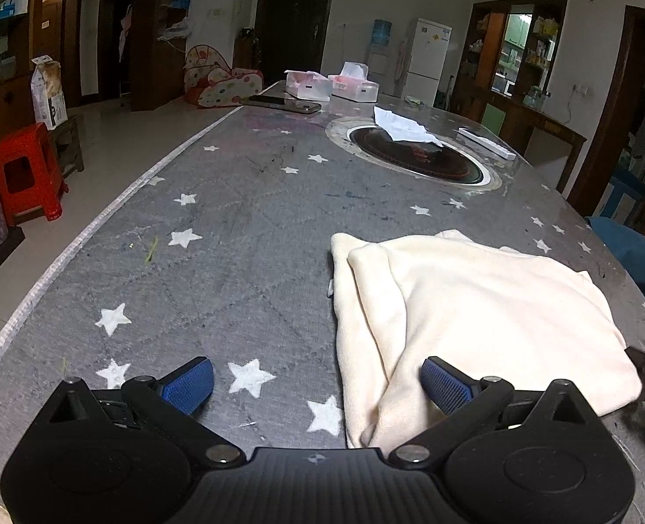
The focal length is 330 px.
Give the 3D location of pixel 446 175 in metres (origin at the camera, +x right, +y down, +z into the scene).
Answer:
(0.188, -0.133, 0.459)

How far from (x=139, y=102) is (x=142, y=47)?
66.8 cm

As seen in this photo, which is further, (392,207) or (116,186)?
(116,186)

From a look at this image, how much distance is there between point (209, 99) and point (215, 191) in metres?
3.322

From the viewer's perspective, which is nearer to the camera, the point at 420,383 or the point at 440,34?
the point at 420,383

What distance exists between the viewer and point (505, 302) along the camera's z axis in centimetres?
20.4

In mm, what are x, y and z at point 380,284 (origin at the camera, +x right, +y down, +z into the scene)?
(37, 14, 203)

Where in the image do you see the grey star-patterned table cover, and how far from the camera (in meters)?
(211,254), 0.232 meters

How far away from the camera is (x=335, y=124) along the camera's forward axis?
0.567 metres

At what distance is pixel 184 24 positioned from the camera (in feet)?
9.742

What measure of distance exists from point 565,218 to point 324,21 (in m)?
4.811

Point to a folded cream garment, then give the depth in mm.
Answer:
[469, 306], 189 mm

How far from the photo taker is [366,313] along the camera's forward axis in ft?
0.625

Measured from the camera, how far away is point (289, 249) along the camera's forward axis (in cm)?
24.8

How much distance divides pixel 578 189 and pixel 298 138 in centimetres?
253.0

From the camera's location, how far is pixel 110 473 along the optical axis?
4.2cm

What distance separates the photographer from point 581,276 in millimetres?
250

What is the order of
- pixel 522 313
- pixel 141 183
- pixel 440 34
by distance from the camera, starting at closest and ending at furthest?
pixel 522 313 → pixel 141 183 → pixel 440 34

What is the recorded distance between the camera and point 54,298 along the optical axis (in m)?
0.172
